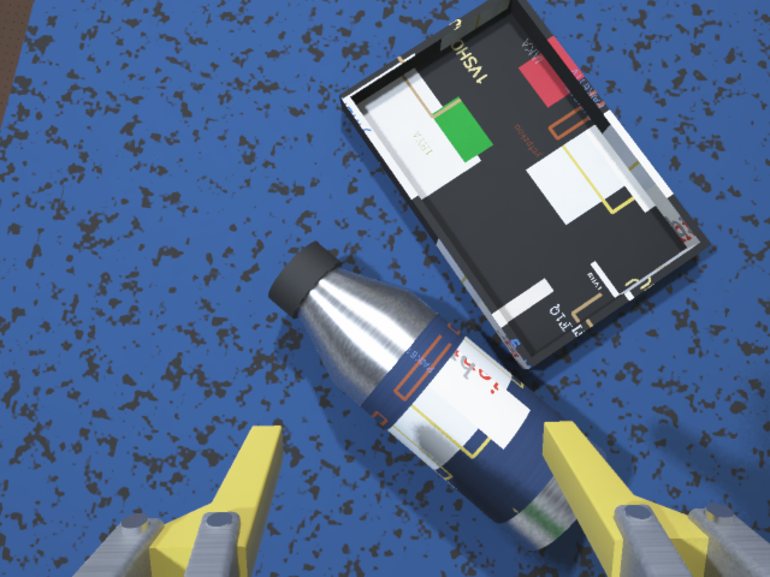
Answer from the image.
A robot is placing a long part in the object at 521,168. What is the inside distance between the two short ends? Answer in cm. 13.6
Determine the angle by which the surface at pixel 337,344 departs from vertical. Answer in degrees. 52
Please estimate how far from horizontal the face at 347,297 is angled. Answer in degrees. 27
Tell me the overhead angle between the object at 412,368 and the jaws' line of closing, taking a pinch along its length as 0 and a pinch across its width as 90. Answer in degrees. 41
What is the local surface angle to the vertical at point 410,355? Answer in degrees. 82
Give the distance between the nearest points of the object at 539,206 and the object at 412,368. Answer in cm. 0.9
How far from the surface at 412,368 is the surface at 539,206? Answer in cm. 10.2
